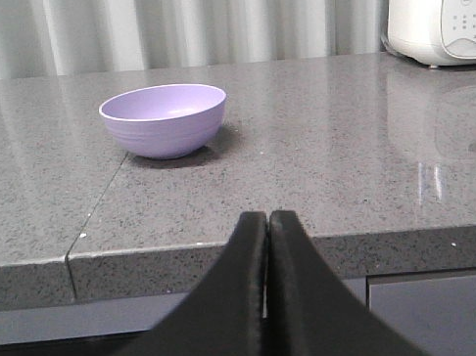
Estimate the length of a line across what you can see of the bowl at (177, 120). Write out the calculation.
Physical size ≈ 11.7 cm
Opposite edges: (107, 127), (222, 116)
Size in pixels = √((222 − 107)² + (127 − 116)²) = 116 px
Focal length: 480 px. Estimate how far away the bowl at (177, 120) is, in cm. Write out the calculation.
Distance = focal length × physical size ÷ size in pixels = 480 × 11.7 ÷ 116 = 48.4 cm
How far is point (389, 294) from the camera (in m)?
0.405
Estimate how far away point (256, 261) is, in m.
0.091
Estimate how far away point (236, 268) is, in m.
0.088
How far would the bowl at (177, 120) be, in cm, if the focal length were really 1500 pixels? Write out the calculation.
Distance = focal length × physical size ÷ size in pixels = 1500 × 11.7 ÷ 116 = 151.3 cm
